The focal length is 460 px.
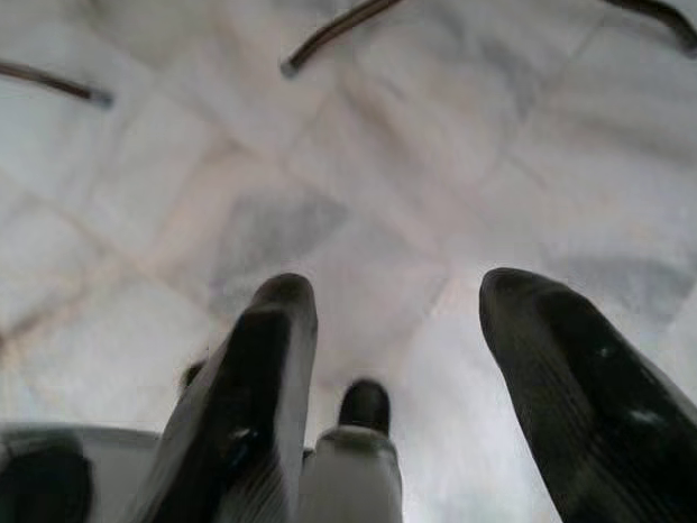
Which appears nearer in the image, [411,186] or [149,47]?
[411,186]

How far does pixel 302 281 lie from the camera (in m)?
0.098

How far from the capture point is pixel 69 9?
0.850 meters

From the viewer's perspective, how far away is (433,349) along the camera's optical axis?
622 mm

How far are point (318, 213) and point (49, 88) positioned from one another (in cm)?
58.0

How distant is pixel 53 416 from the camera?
0.664 metres

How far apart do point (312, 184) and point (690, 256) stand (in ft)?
1.768

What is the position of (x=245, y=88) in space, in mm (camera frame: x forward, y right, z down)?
(765, -175, -293)

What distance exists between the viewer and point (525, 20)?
71.6 cm

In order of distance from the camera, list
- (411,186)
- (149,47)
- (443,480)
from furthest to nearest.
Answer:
(149,47) → (411,186) → (443,480)

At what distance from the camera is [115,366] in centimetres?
66.7

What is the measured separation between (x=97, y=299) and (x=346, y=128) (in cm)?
46.1

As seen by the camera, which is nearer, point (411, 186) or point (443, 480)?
point (443, 480)

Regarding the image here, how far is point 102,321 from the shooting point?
2.240ft

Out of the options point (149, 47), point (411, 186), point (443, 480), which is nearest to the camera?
point (443, 480)

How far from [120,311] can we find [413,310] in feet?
1.429

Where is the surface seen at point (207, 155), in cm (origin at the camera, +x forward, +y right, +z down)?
(73.5, -22.9, -17.2)

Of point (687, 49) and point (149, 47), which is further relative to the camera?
point (149, 47)

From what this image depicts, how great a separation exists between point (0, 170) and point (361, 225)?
0.659m

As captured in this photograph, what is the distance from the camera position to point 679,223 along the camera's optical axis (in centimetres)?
62.4

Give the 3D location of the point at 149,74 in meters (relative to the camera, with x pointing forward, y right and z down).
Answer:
(0.814, -0.358, -0.337)

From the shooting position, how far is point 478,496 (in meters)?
0.579

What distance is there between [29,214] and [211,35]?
1.448 ft
